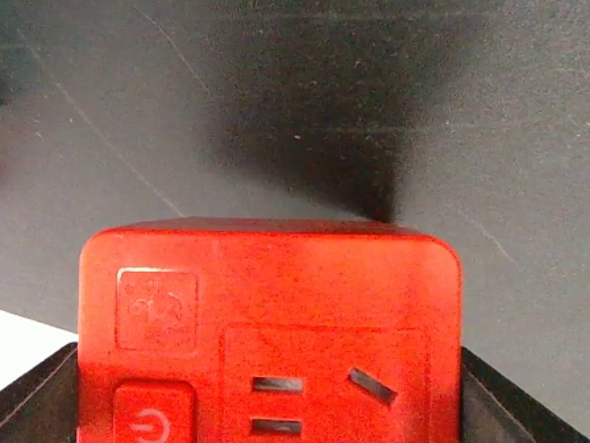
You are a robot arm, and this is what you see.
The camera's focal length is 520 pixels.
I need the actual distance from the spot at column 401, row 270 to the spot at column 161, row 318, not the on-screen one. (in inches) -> 1.4 in.
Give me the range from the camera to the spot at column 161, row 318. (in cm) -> 7.8 cm.
